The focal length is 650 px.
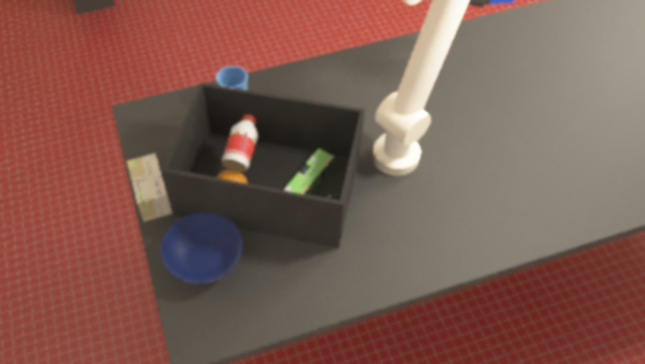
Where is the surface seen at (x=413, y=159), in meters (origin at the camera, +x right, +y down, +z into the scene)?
(0.210, -0.052, 1.534)

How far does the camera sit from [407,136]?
4.682ft

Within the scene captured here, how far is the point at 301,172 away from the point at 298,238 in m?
0.160

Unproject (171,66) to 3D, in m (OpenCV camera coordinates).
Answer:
(-0.615, -0.466, 2.594)

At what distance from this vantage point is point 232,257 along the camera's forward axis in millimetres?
1383

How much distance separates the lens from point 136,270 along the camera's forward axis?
205.3cm

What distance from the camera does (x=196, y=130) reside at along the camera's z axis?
1.482 meters

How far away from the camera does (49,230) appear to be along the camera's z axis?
6.977ft

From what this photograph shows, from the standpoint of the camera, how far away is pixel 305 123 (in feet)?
4.943

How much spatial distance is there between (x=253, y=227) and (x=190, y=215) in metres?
0.141

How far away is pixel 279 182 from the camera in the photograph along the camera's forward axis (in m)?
1.524

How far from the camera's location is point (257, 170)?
5.055ft

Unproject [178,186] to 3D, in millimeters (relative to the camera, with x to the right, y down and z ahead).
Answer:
(-305, 9, 1360)

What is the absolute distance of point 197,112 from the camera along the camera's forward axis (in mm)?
1470
